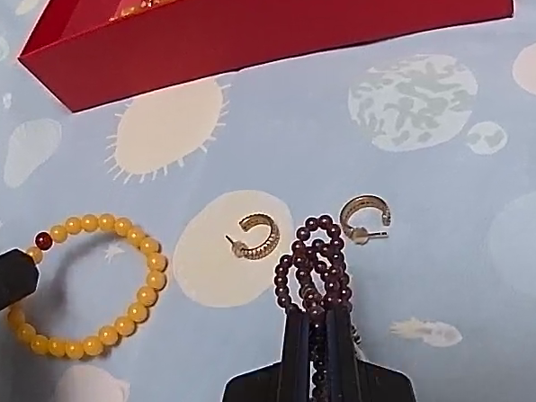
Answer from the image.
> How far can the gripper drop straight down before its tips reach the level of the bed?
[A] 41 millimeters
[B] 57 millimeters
A
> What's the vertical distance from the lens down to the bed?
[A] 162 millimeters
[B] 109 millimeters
A
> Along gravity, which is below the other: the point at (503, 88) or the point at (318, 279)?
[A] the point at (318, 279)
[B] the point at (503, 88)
B
